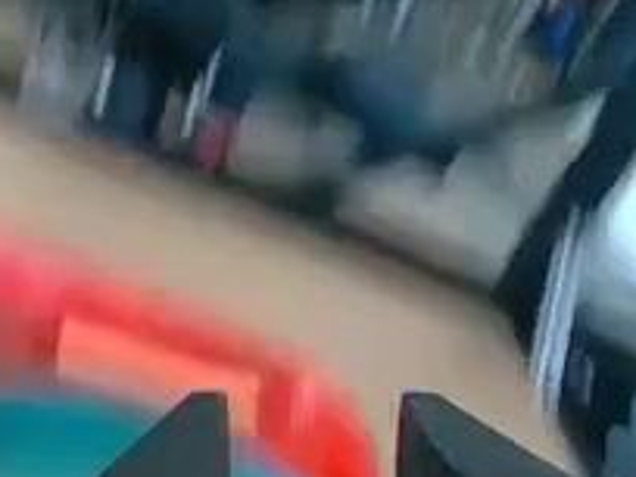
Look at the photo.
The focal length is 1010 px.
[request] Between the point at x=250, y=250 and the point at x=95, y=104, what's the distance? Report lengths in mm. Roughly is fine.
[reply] 200
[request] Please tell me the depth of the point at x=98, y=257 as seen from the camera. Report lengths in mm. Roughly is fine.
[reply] 686
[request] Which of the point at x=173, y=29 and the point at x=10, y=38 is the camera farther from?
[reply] point at x=10, y=38
